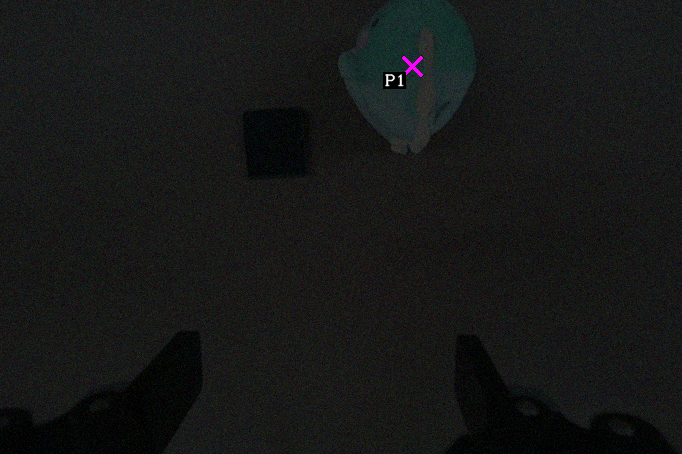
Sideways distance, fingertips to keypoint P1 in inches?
2.1 right

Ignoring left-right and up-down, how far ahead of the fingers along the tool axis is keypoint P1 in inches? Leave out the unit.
7.6

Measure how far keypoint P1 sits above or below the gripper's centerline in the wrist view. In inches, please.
5.3 up

